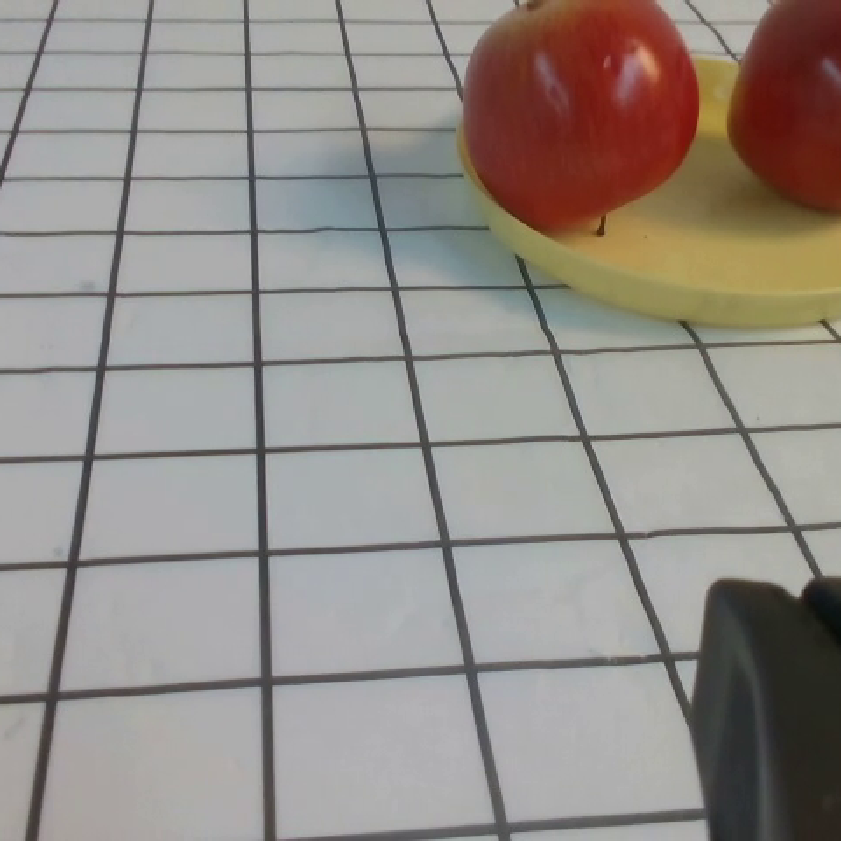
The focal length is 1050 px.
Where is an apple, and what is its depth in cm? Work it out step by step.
Pixel: (579, 121)
Edges: (463, 114), (698, 114)
Size in pixels = 698 - 463 = 235 px
Physical size ~ 7.9 cm
Distance = focal length * physical size / size in pixels = 1050 * 7.9 / 235 = 35.3 cm
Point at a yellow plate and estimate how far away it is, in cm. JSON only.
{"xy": [712, 249], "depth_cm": 38.5}
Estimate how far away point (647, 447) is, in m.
0.310
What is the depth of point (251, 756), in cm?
23.1
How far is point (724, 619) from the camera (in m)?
0.103
